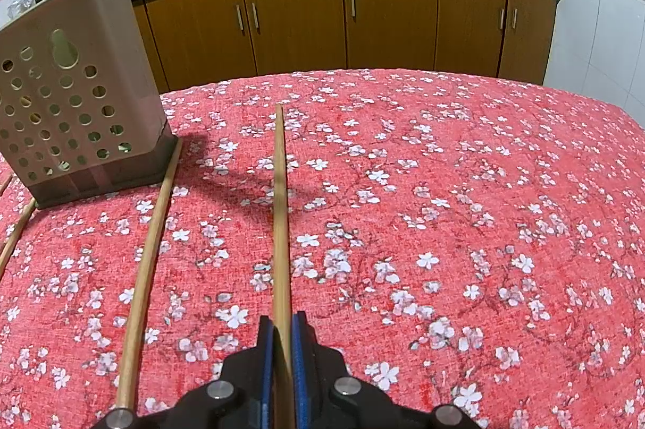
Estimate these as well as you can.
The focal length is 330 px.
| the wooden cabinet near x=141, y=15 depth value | 0.93 m |
